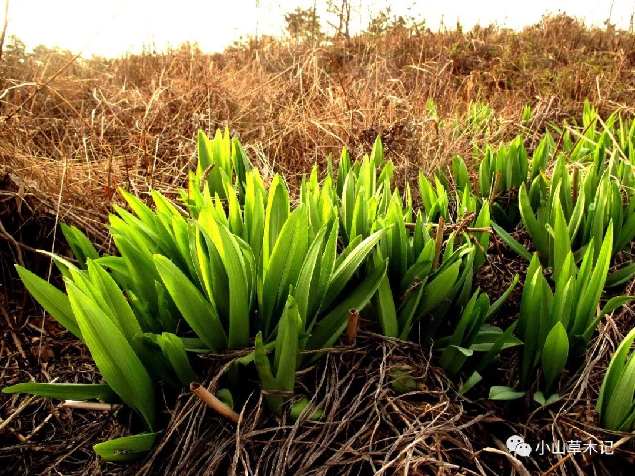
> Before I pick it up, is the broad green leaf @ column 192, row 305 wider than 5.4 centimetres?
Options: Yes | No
No
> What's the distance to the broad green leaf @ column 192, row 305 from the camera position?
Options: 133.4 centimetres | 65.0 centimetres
65.0 centimetres
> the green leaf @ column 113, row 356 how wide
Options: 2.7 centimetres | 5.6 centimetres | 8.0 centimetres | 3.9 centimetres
3.9 centimetres
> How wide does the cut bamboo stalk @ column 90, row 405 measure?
0.8 centimetres.
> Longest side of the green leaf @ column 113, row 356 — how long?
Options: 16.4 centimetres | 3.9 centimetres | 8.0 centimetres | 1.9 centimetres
16.4 centimetres
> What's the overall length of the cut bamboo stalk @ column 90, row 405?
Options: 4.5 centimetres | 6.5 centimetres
6.5 centimetres
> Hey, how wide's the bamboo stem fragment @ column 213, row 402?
1.2 centimetres.
